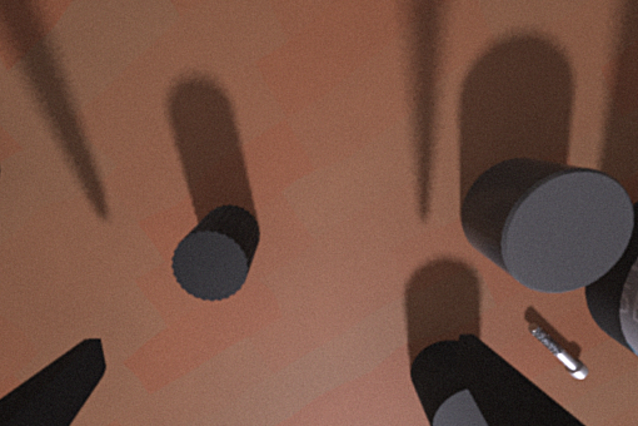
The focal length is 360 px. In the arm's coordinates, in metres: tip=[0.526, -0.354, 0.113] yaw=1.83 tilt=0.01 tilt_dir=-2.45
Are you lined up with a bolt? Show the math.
Bolt: pixel (559, 352)
Spot straight below the gripper: (286, 303)
Offset right in the picture ≈ 0.099 m
Offset up in the picture ≈ -0.018 m
Picture right, in the arm's axes = (cos(yaw), sin(yaw)) = (cos(1.83), sin(1.83)) = (-0.256, 0.967)
Picture up, in the arm's axes = (-sin(yaw), cos(yaw)) = (-0.967, -0.256)
Move = offset right × picture right + offset up × picture up = 0.099 × (-0.256, 0.967) + (-0.018) × (-0.967, -0.256) = (-0.008, 0.100) m
New position = tip + move = (0.526, -0.354) + (-0.008, 0.100) = (0.518, -0.254) m
Distance to move = √((-0.008)² + 0.100²) = 0.100 m
Lined up (within 0.02 m)? 0.100 ≥ 0.02, so no
